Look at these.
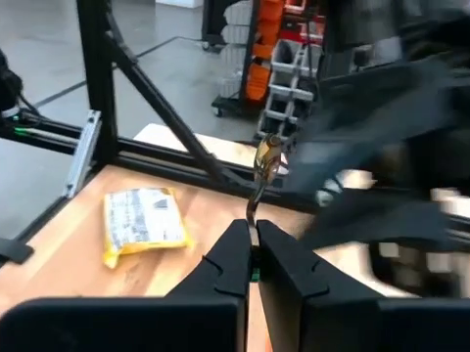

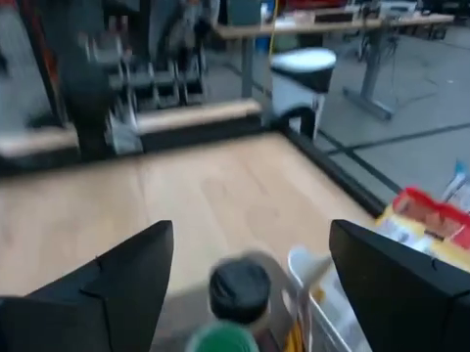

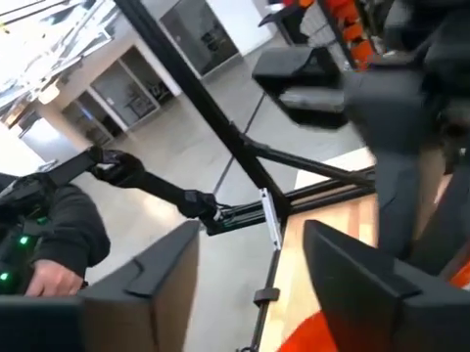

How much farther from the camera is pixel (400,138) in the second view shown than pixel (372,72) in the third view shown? 240.0 cm
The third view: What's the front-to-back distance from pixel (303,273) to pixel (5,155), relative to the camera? approximately 357.1 cm
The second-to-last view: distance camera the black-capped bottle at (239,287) approximately 22.1 cm
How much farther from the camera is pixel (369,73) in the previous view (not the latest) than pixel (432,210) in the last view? 281.8 cm
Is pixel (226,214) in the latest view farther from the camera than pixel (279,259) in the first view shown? yes
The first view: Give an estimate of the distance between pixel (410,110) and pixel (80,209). approximately 47.9 cm
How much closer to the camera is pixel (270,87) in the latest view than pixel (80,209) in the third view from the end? 31.2 cm
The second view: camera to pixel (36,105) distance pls approximately 242.4 cm
